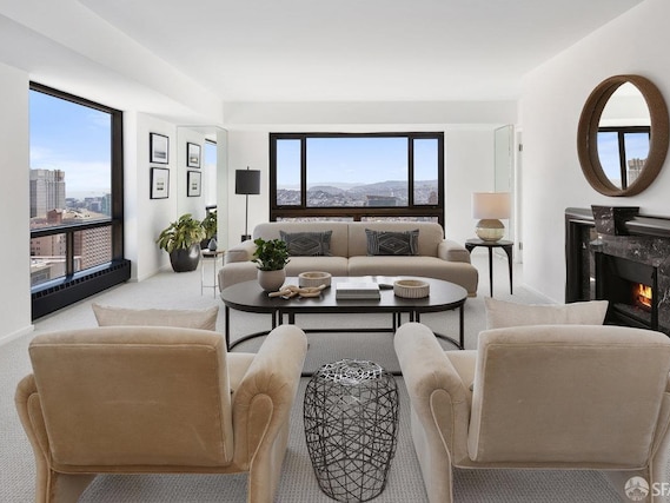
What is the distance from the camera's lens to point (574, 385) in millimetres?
1512

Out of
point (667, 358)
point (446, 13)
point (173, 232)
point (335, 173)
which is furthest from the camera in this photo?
point (335, 173)

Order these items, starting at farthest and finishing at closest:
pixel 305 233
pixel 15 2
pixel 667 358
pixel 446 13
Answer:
pixel 305 233, pixel 446 13, pixel 15 2, pixel 667 358

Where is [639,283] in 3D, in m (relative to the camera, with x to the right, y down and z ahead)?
(2.19, 0.23, 3.56)

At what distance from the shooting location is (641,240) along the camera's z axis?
134 inches

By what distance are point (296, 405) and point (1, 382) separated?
1888 millimetres

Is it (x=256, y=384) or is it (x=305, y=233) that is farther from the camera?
(x=305, y=233)

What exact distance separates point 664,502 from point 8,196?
15.0 feet

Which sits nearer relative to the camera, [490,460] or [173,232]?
[490,460]

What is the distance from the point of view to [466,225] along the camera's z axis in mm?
8571

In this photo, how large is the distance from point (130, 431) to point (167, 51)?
13.8 feet

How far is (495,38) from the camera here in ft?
14.5

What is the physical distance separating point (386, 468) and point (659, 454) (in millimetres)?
960

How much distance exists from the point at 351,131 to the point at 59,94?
176 inches

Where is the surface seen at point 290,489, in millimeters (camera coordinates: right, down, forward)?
(-175, 932, 1979)

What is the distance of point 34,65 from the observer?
13.2ft

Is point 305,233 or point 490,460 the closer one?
point 490,460

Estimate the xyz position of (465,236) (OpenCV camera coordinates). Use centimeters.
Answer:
(224, -26, 856)

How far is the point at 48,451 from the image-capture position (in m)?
1.69

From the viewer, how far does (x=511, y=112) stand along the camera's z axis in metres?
7.35

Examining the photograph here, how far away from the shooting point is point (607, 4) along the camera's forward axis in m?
3.54

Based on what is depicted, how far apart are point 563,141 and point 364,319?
250 cm

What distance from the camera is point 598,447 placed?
1.60 m
